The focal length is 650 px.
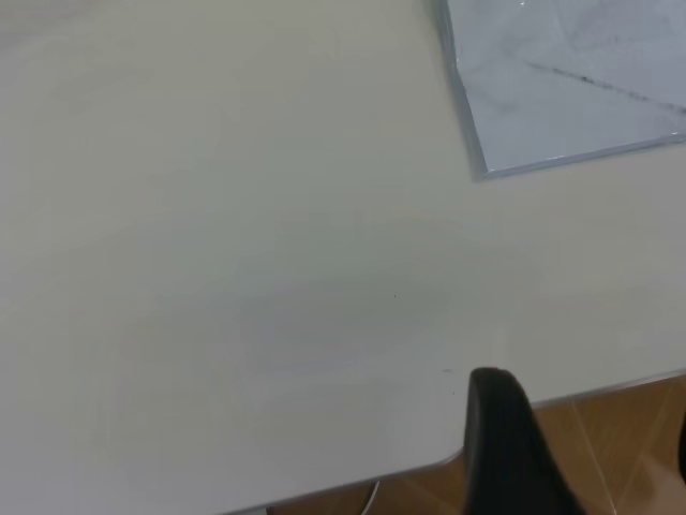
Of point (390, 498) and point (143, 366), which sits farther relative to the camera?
point (390, 498)

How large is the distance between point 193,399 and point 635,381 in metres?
0.301

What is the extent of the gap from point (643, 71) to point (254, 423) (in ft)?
1.394

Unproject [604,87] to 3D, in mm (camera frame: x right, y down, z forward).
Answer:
(211, -148, 551)

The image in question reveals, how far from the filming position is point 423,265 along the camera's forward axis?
49.1 cm

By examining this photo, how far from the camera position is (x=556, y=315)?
1.538ft

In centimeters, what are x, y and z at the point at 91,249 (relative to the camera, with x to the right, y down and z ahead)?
(-20.0, -1.2, 51.1)

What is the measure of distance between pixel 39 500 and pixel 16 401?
2.83 inches

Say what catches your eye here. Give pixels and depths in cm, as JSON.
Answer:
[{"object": "bag", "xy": [568, 75], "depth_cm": 55.7}]

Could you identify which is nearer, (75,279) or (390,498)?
(75,279)

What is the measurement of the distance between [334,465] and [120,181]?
11.26 inches

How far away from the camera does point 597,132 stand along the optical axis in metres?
0.532

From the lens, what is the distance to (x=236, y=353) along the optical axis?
469 mm

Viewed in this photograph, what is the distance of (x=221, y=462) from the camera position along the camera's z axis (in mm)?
437

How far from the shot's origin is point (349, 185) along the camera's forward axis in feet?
1.720

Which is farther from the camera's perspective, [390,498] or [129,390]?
[390,498]

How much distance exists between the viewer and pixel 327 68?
0.576 metres

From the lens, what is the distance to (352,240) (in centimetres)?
50.3
